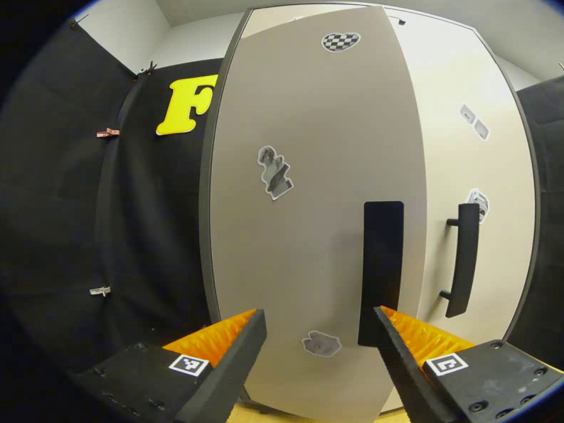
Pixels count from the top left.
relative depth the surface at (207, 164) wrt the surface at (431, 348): 23cm
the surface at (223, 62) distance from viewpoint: 31cm
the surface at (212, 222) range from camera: 30cm
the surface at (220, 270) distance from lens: 30cm
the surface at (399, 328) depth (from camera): 10cm
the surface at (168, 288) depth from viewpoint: 80cm
